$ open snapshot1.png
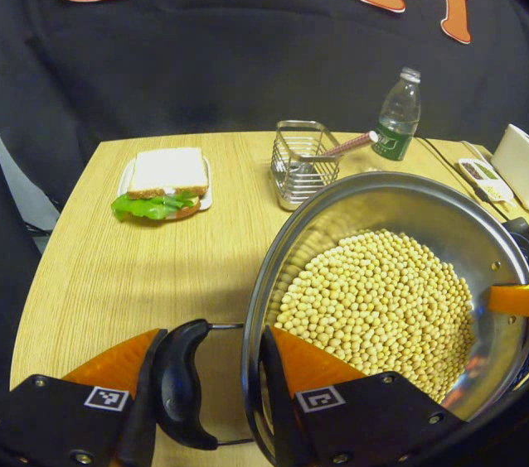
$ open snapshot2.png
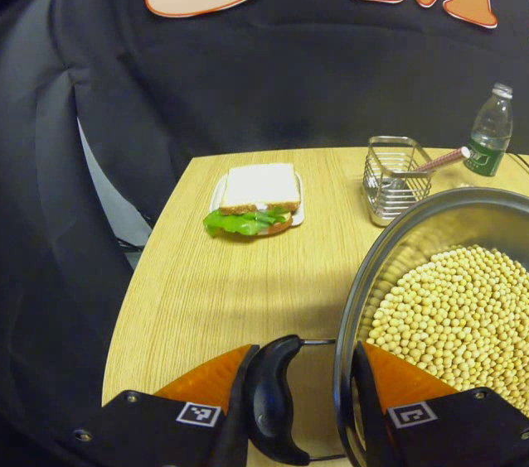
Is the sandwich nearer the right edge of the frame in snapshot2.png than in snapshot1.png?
Yes
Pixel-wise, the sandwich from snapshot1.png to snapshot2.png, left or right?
Right
